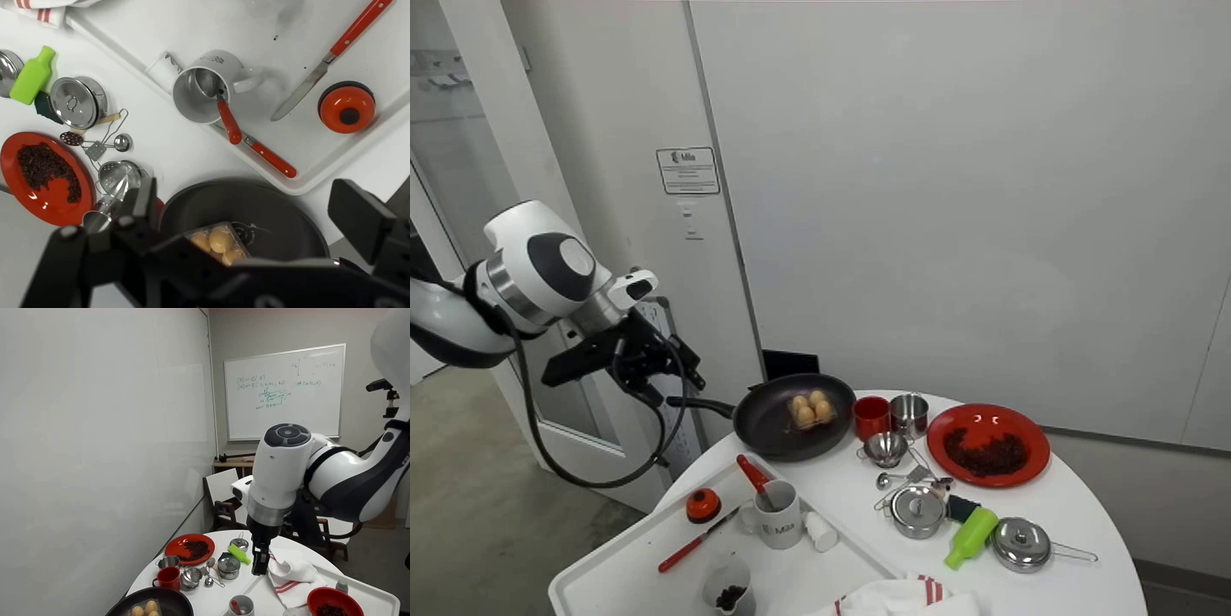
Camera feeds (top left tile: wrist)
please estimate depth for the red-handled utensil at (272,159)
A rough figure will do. 54 centimetres
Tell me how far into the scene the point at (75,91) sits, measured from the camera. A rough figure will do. 55 centimetres
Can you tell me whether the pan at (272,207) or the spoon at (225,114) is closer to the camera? the spoon
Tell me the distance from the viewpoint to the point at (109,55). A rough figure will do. 51 centimetres
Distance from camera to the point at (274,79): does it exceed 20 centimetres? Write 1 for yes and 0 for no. 1
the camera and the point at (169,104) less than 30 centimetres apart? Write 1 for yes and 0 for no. 0
